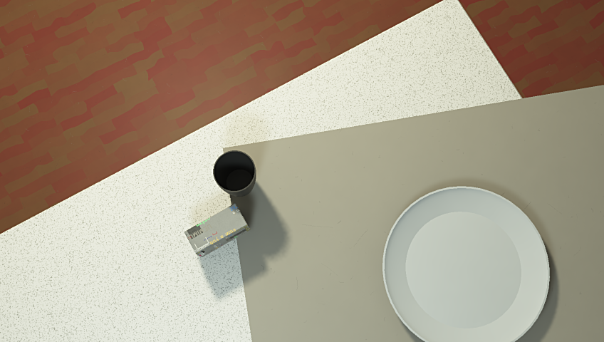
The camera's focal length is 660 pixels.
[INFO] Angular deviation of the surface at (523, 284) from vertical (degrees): 71
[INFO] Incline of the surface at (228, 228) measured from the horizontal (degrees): 0
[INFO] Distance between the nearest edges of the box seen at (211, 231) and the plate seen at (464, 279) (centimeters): 16.8
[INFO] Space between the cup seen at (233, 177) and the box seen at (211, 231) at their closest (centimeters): 1.0
